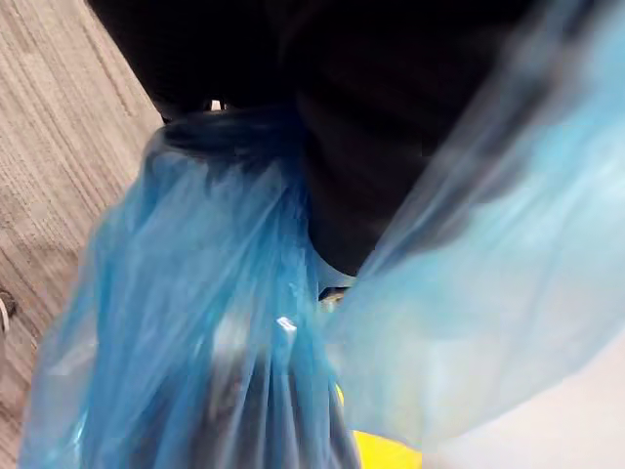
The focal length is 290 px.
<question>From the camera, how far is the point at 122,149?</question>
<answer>54.4 centimetres</answer>
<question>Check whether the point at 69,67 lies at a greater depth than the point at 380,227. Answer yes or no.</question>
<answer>yes</answer>
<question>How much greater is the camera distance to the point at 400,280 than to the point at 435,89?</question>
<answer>4.2 centimetres</answer>
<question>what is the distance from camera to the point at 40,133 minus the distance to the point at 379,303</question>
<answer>38.5 centimetres</answer>
